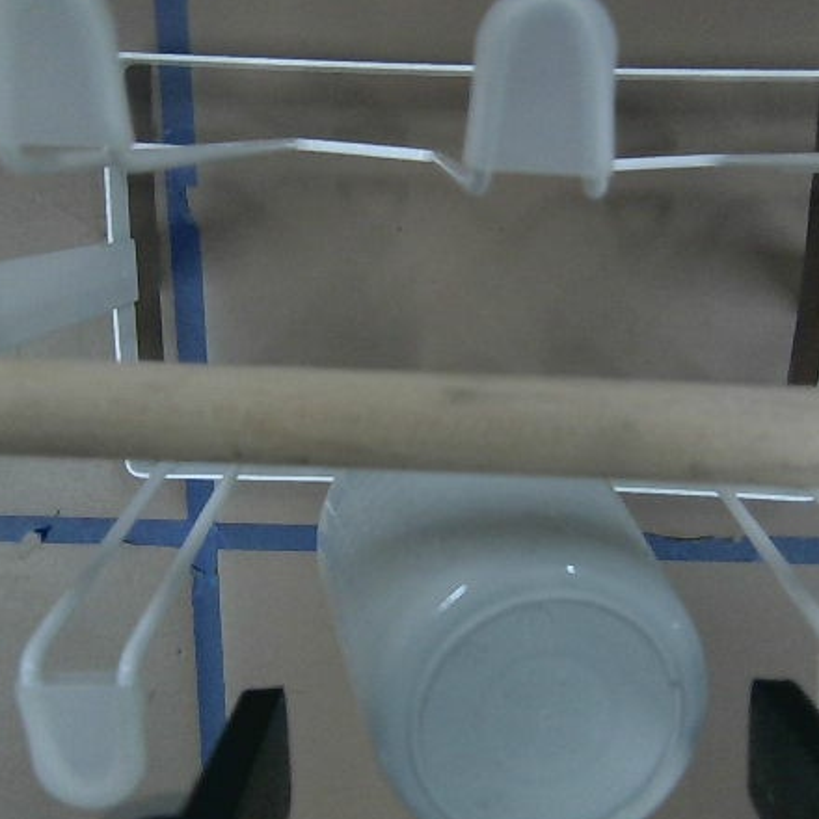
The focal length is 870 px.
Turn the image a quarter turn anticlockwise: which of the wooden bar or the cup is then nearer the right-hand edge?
the cup
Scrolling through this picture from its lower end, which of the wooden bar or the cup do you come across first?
the cup
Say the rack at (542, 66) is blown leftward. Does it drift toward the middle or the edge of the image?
the middle
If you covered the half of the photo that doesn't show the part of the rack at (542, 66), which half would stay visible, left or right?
right
